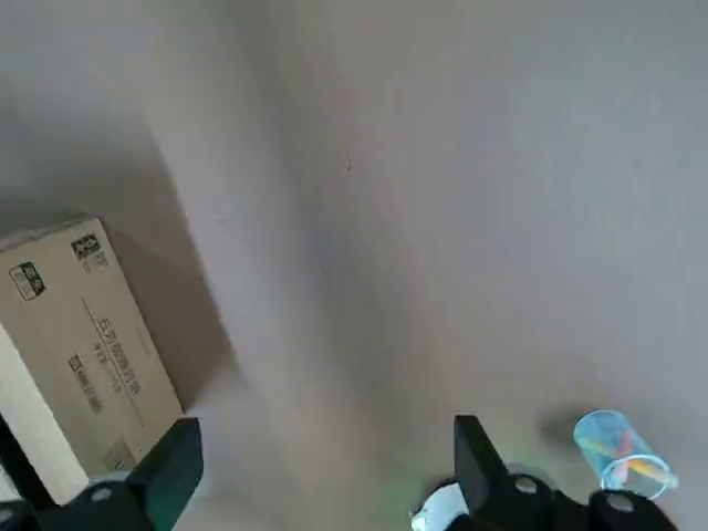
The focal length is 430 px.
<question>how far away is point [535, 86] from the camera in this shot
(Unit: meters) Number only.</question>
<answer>0.505</answer>
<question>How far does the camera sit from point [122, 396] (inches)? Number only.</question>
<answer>21.9</answer>
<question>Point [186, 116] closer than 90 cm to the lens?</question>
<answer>Yes.</answer>
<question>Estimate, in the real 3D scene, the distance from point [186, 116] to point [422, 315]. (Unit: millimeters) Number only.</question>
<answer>411</answer>
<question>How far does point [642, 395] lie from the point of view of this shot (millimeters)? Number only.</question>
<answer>650</answer>
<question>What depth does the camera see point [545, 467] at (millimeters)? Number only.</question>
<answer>708</answer>
